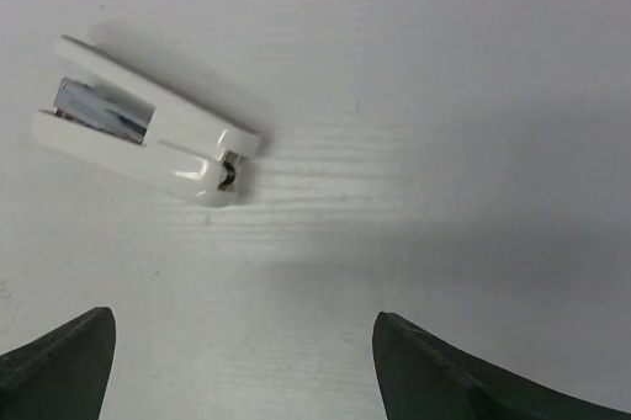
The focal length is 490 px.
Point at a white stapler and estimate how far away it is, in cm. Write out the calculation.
Position in the image: (122, 122)
Edges: (124, 173), (160, 86)
Apparent span = sqrt((160 - 124)^2 + (173 - 86)^2) = 94 px
Real span: about 4.1 cm
Distance = focal length * real span / apparent span = 490 * 4.1 / 94 = 21.4 cm
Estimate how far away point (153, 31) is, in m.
0.228
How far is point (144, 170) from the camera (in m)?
0.210
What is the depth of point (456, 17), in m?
0.189
